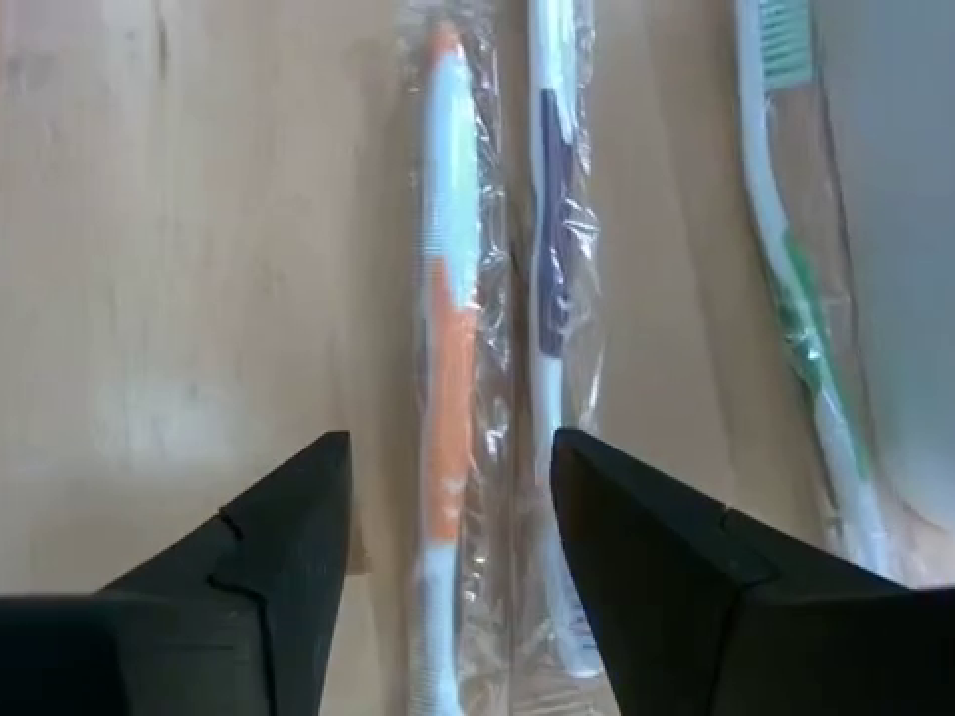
Question: From what the wrist cam shows, up or down to be dead-on the toothbrush at [776, 52]? Reply in plain English.
Answer: In the picture, up.

Question: From the wrist camera view, is the toothbrush at [776, 52] on the gripper's left side?
Answer: No

